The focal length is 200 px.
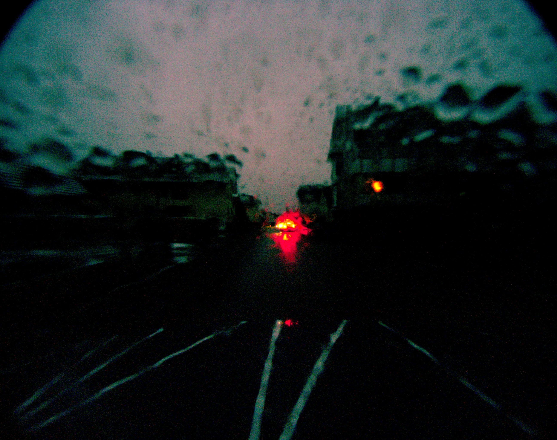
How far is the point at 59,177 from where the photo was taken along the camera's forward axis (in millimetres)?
18727

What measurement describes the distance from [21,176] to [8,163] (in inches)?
60.3

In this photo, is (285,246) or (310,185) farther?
(310,185)

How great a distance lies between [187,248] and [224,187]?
49.8ft

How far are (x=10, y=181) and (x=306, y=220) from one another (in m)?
34.7

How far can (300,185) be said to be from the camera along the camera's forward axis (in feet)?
157

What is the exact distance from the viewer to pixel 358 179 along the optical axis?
17151 millimetres

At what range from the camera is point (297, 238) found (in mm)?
18073

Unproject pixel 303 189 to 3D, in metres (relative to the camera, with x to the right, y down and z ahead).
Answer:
(5.67, -7.68, 46.35)

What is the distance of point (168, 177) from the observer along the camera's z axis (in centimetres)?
2381

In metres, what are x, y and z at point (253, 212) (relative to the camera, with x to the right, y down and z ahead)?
(-7.28, -2.70, 53.56)

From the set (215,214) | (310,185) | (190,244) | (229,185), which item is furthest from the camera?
(310,185)

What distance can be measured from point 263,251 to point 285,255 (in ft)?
6.45

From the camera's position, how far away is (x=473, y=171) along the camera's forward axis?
1608 centimetres

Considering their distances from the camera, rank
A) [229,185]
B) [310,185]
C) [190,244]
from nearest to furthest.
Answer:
[190,244] → [229,185] → [310,185]

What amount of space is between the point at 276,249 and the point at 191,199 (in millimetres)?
16781

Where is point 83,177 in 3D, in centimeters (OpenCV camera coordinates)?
(-2205, -503, 2199)

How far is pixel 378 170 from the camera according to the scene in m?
16.5

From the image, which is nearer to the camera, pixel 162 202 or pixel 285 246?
pixel 285 246

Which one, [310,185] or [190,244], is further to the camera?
[310,185]

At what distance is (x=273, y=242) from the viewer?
1499 cm

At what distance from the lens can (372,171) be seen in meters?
16.5

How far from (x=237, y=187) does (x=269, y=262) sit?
28100 mm
